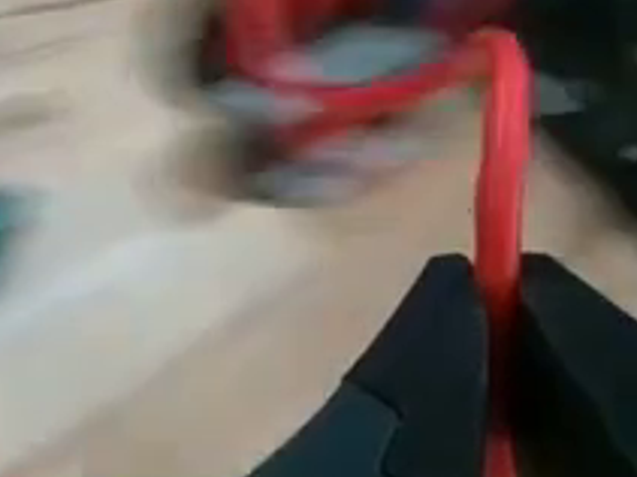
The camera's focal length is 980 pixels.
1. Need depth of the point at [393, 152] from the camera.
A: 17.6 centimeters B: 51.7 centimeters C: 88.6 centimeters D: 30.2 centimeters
B
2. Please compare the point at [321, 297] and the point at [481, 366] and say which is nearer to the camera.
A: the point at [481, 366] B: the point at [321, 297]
A
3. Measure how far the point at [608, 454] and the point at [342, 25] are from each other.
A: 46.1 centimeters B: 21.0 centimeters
B
